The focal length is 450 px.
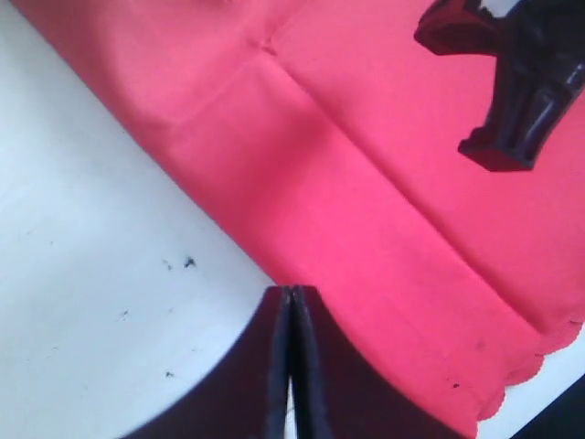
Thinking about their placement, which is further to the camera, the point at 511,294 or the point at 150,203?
the point at 511,294

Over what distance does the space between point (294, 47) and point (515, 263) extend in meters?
0.210

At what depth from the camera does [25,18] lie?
27.1 centimetres

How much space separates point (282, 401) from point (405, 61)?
0.895 feet

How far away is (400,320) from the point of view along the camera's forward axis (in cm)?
30.7

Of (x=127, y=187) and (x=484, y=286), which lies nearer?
(x=127, y=187)

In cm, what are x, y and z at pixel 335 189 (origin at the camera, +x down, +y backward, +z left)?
(-0.6, -29.8, -2.9)

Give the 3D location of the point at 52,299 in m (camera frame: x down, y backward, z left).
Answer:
(0.061, -0.278, 0.146)

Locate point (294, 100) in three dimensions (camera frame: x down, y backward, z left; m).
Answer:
(-0.064, -0.292, -0.003)

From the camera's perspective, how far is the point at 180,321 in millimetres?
289

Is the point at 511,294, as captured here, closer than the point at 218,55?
No

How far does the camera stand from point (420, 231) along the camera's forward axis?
30.6 centimetres

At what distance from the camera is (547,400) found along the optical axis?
0.327 metres

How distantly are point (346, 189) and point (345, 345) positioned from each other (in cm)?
21.6

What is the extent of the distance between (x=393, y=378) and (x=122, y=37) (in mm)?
279

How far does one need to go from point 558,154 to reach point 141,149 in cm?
28.1

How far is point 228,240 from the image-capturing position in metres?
0.291

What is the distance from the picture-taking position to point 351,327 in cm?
30.3

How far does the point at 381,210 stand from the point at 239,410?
0.814 ft

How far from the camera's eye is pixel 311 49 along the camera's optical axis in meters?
0.292

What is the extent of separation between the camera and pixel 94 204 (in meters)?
0.279
